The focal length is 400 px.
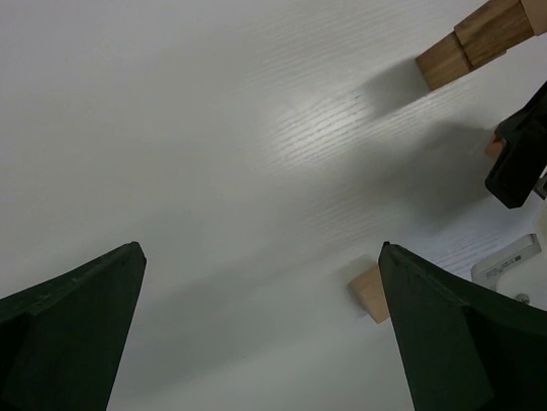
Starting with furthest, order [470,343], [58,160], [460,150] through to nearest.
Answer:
[460,150], [58,160], [470,343]

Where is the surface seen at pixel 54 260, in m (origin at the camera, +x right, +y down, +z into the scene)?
(-0.168, 0.042, 0.304)

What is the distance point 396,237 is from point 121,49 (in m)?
0.26

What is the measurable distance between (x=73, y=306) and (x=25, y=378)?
21mm

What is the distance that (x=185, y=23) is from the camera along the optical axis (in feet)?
0.99

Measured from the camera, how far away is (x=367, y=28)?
311mm

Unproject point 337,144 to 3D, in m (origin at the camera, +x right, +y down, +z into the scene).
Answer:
(0.051, -0.049, 0.314)

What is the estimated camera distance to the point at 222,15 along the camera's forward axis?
30.3 cm

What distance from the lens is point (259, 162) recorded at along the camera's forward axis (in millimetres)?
311

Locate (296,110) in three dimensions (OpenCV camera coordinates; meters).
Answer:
(0.018, -0.074, 0.311)

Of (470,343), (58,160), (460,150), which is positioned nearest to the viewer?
(470,343)

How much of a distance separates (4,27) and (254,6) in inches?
7.36

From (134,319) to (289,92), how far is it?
21.5 cm

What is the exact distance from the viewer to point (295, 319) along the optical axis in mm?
319

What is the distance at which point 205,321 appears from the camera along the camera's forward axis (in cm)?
31.4

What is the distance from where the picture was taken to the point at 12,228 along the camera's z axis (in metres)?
0.30

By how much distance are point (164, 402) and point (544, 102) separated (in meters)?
0.34

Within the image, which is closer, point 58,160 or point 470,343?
point 470,343

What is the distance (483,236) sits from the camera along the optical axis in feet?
1.07

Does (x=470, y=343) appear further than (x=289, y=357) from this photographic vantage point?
No

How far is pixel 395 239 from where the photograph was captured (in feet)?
1.05

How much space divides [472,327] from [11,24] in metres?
0.36
